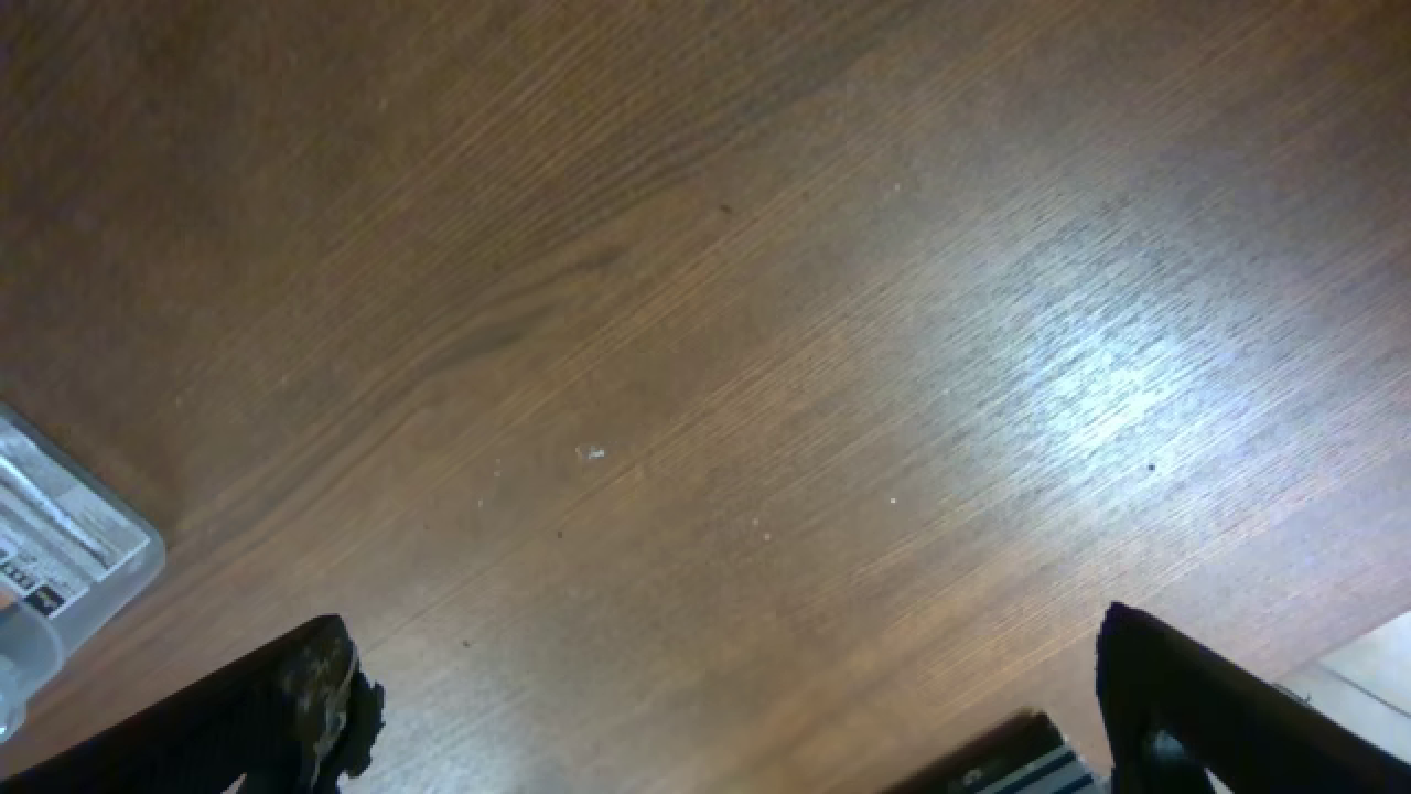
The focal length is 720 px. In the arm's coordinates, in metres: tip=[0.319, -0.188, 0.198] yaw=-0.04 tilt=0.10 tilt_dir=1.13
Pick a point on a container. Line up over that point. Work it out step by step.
Container: pixel (80, 548)
Going straight down, the gripper lands at: (681, 313)
Error right in the picture ≈ -0.239 m
Error up in the picture ≈ -0.088 m
Picture right, in the arm's axes = (cos(yaw), sin(yaw)) = (cos(-0.04), sin(-0.04)) = (0.999, -0.040)
Picture up, in the arm's axes = (-sin(yaw), cos(yaw)) = (0.040, 0.999)
Move = error right * picture right + error up * picture up = -0.239 * (0.999, -0.040) + (-0.088) * (0.040, 0.999) = (-0.242, -0.078) m
New position = tip + move = (0.319, -0.188) + (-0.242, -0.078) = (0.077, -0.266) m
Length of the move = sqrt((-0.242)^2 + (-0.078)^2) = 0.254 m
Lined up already (within 0.02 m)? 0.254 >= 0.02, so no
